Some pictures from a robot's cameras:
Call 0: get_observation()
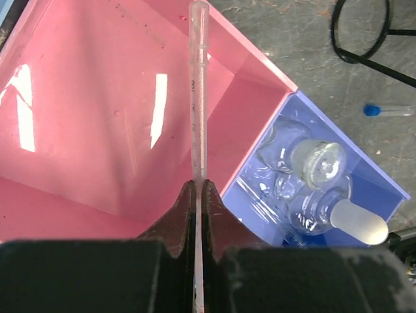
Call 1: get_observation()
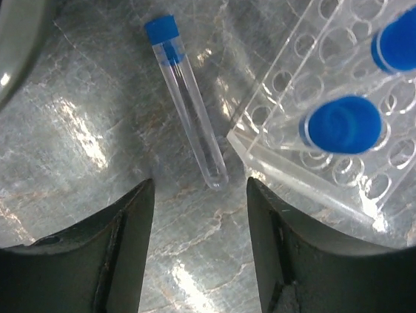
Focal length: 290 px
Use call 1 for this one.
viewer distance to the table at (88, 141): 138 millimetres
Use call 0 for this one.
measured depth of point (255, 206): 324 millimetres
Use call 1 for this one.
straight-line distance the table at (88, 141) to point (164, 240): 69 millimetres
